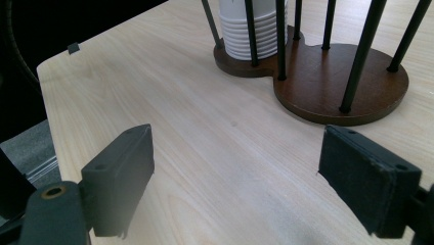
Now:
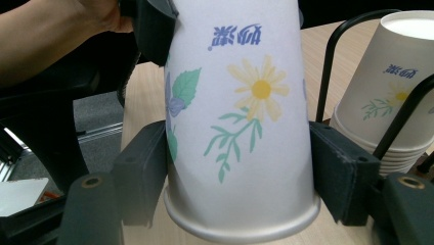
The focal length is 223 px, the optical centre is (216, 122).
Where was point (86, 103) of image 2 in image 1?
[15, 146]
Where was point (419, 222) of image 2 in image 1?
on the gripper
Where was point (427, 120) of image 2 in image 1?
out of view
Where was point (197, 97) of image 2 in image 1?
out of view
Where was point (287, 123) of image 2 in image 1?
out of view
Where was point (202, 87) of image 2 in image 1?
out of view
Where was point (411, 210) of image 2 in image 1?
on the gripper
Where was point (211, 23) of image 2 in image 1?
out of view
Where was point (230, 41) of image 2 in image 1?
out of view
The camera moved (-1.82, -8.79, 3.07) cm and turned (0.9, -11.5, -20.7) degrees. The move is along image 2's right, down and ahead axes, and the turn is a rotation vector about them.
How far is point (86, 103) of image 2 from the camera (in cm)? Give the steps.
Match in image 1: (15, 146)
Lens distortion: small
Without the rotation = (15, 146) rotated by (-0.9, 11.5, 20.7) degrees = (87, 91)
Disparity in y = 91 - 103 = -12 px
Pixels from centre = 91 - 122 = -31 px
Depth = (focal length · move down - pixels from centre · move ahead) / disparity = (223 · (-8.79) - (-31) · 3.07) / (-12) = (-1960.17 - (-95.17)) / (-12) = -1865 / (-12) = 155.4 cm
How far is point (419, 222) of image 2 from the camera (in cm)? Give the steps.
Match in image 1: it moves with the camera, so can't triangulate
Estimated depth ≈ 4.9 cm
